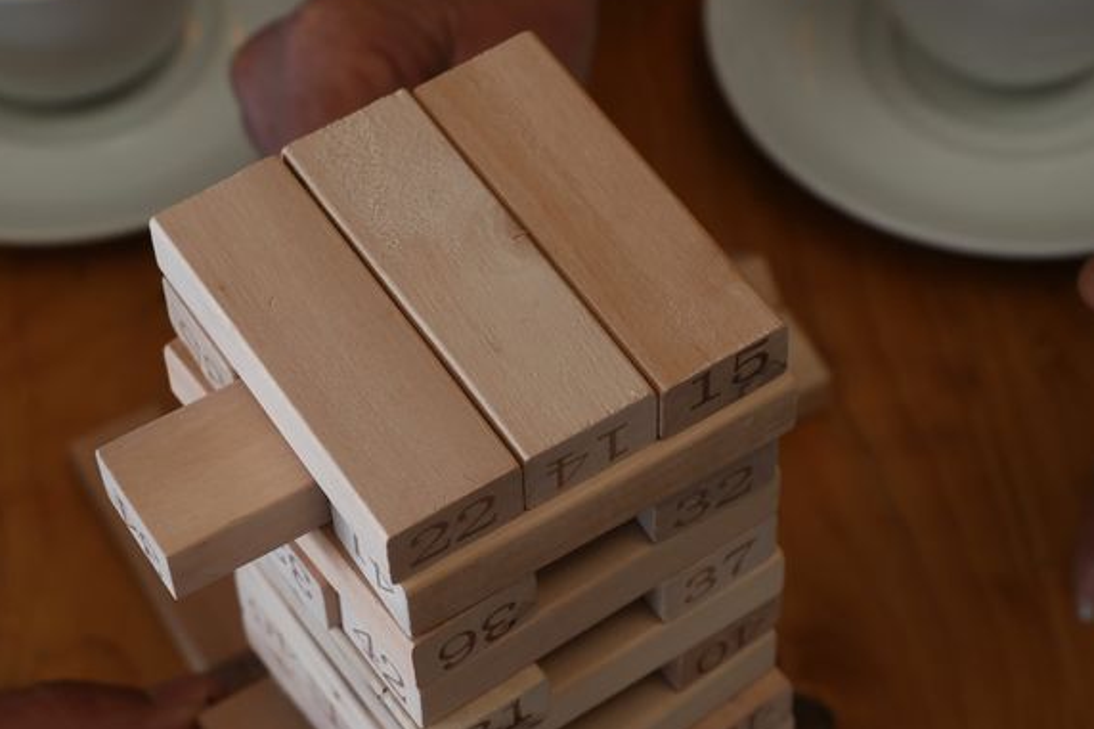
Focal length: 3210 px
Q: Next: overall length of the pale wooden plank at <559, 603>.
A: 7.2 cm.
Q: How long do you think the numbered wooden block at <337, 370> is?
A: 6.8 cm.
